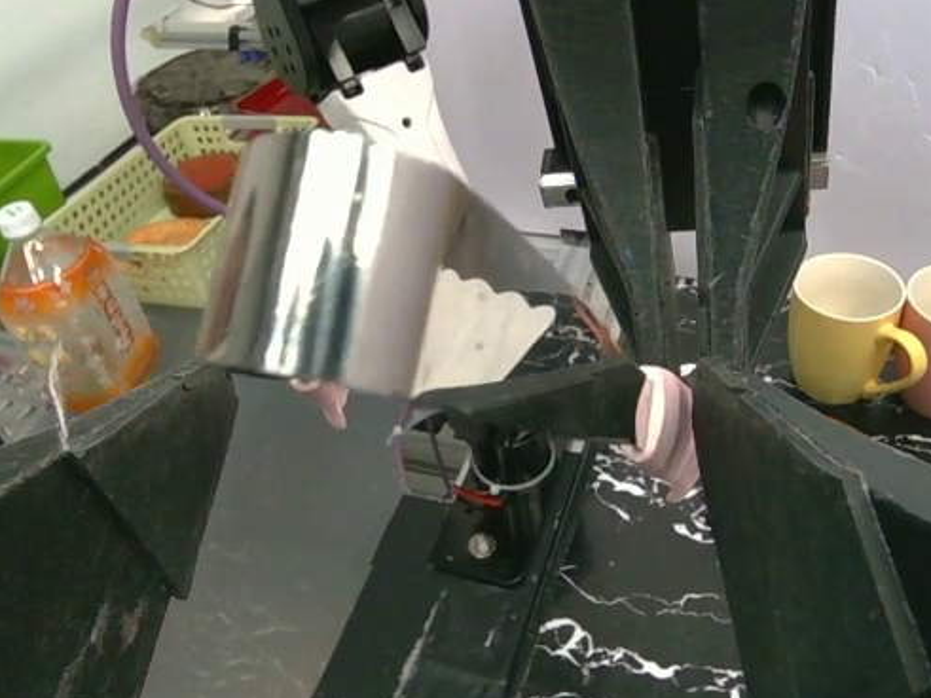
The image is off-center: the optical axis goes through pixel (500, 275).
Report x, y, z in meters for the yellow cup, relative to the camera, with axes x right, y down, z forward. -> [0.273, 0.019, 0.643]
